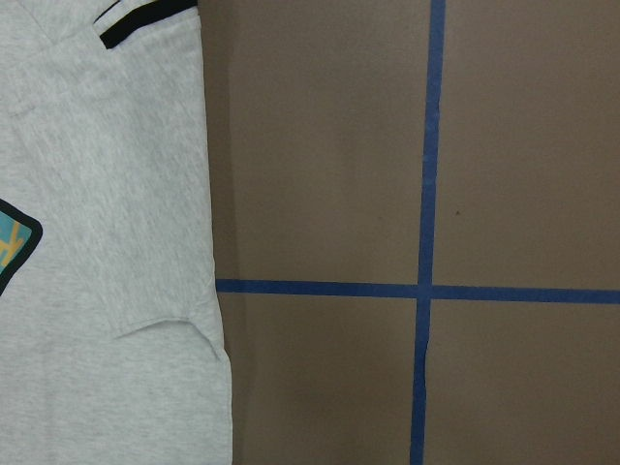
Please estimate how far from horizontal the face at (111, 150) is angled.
8°
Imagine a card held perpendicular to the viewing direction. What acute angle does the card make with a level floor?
6°
